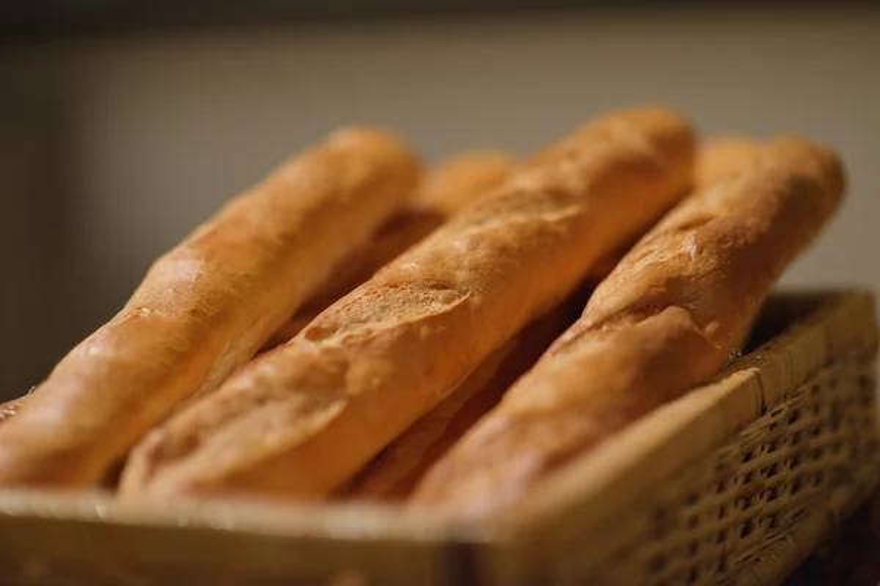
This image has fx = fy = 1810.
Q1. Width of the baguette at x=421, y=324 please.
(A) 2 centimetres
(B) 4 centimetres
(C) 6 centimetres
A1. C

